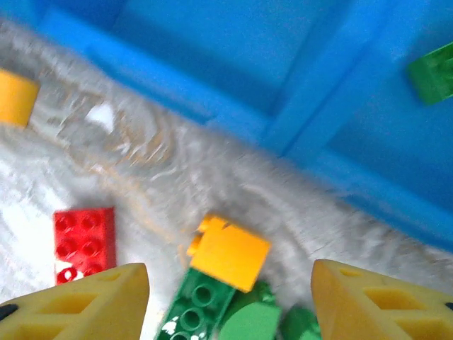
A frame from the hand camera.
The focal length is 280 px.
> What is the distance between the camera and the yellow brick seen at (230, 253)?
Close to 16.1 centimetres.
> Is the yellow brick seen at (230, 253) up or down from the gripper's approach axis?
You'd move down.
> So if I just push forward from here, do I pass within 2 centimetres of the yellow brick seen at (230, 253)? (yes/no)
no
